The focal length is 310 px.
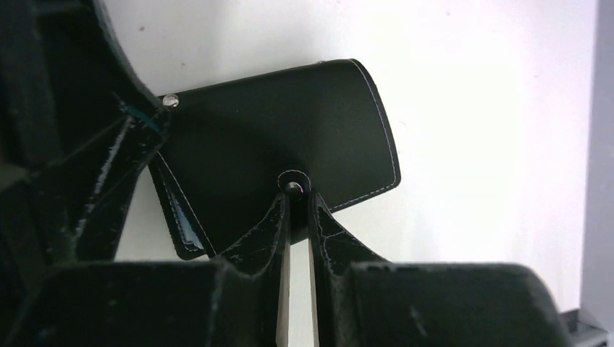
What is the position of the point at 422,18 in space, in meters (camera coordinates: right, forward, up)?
(0.080, 0.213, 0.107)

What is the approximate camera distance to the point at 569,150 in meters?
0.320

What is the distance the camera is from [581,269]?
1.090ft

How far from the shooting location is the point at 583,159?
33.6 cm

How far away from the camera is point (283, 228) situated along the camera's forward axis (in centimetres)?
10.9

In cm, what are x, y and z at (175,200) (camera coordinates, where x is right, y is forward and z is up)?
(-5.4, 12.9, -1.1)

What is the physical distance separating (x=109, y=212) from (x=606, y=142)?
49.4 cm

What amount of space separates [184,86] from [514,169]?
271mm

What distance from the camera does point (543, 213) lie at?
29.3cm

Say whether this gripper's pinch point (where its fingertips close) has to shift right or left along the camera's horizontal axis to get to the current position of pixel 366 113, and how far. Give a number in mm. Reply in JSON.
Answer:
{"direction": "right", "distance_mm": 31}

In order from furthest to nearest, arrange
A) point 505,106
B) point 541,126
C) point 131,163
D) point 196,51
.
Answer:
1. point 541,126
2. point 505,106
3. point 196,51
4. point 131,163

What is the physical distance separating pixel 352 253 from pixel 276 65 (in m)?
0.111

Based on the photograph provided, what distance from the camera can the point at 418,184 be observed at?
21.0cm

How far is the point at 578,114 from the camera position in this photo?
1.083 ft

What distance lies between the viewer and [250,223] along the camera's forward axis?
5.46 inches

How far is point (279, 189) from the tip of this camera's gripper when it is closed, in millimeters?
16

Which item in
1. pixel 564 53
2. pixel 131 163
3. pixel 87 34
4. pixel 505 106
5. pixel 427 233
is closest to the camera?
pixel 87 34

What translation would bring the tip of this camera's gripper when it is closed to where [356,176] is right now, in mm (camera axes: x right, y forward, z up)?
(26, 1, 16)

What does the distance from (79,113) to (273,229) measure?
65 mm

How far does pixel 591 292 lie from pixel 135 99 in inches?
18.22

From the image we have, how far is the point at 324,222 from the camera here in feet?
0.382

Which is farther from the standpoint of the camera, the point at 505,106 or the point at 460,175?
the point at 505,106

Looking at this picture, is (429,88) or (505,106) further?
(505,106)

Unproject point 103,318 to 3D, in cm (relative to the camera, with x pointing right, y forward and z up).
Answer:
(-2.0, 3.1, -1.4)

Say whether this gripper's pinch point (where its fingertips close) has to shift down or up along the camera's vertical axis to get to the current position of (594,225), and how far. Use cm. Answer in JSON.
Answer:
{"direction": "down", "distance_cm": 4.1}

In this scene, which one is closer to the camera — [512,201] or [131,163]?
[131,163]

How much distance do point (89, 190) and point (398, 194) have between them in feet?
0.561
